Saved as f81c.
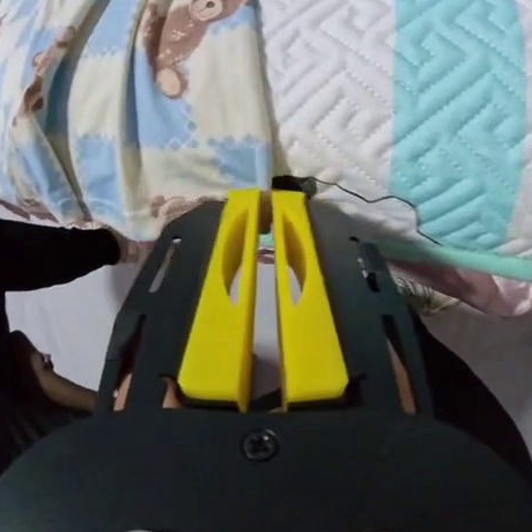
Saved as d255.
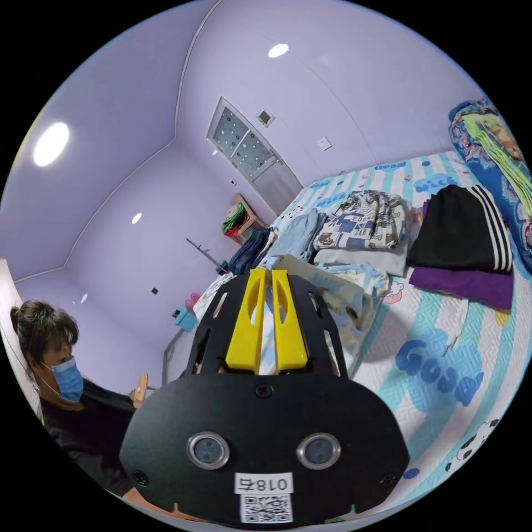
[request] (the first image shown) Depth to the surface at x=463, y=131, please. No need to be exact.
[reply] 5 inches
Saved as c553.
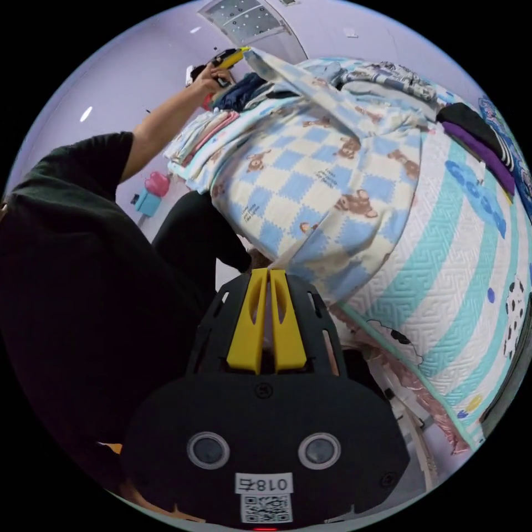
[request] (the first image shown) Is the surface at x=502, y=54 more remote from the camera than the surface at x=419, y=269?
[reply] no
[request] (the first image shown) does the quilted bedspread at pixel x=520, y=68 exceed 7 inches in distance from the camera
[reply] no
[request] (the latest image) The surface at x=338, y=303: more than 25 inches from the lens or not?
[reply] no
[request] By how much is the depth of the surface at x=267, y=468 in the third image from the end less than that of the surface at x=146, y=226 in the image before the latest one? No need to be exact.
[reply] 80 inches
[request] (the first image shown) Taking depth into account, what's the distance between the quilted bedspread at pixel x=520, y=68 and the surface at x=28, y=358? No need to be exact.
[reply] 22 inches
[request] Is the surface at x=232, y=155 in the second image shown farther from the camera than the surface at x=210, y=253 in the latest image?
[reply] yes
